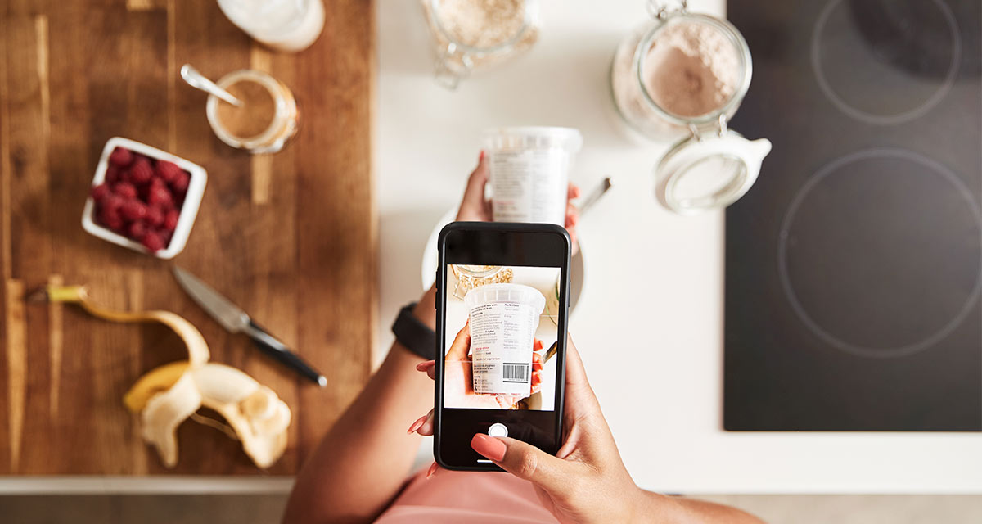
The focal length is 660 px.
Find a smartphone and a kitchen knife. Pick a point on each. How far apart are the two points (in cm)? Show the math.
Smartphone: pixel (500, 336), depth ≈ 37.3 cm
Kitchen knife: pixel (244, 324), depth ≈ 62.8 cm
Gap across the image ≈ 24.2 cm
Depth gap = 62.8 - 37.3 = 25.5 cm
Total distance = sqrt(gap across the image^2 + depth gap^2) = sqrt(24.2^2 + 25.5^2) = 35.2 cm
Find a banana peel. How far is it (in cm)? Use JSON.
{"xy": [195, 390], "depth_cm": 59.9}
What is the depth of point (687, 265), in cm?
64.7
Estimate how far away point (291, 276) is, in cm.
64.0
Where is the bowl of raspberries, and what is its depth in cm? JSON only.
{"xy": [143, 197], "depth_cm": 61.6}
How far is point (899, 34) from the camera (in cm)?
63.9
